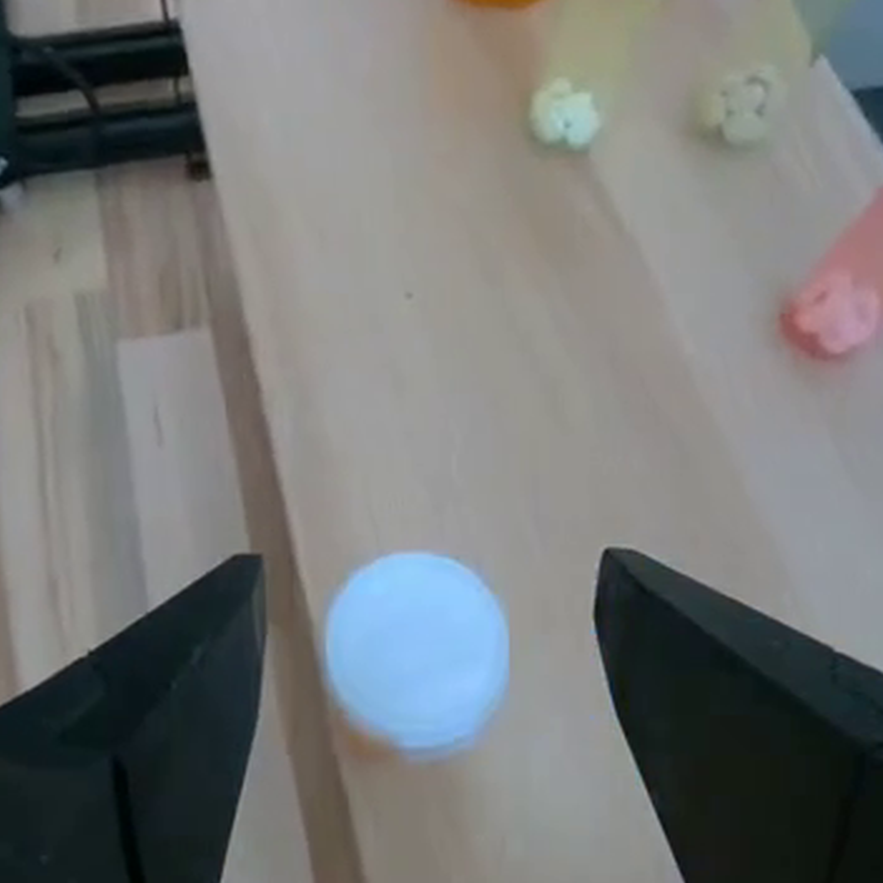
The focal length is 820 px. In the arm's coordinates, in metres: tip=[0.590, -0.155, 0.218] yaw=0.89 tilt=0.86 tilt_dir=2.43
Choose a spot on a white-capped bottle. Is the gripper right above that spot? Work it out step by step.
White-capped bottle: pixel (417, 650)
Going straight down, the gripper lands at: (430, 605)
Offset right in the image ≈ -0.002 m
Offset up in the image ≈ -0.005 m
Image right, in the arm's axes = (cos(yaw), sin(yaw)) = (cos(0.89), sin(0.89)) = (0.629, 0.777)
Image up, in the arm's axes = (-sin(yaw), cos(yaw)) = (-0.777, 0.629)
Move = offset right × image right + offset up × image up = -0.002 × (0.629, 0.777) + (-0.005) × (-0.777, 0.629) = (0.003, -0.005) m
New position = tip + move = (0.590, -0.155) + (0.003, -0.005) = (0.593, -0.160) m
Distance to move = √(0.003² + (-0.005)²) = 0.006 m
Lined up (within 0.02 m)? 0.006 < 0.02, so yes
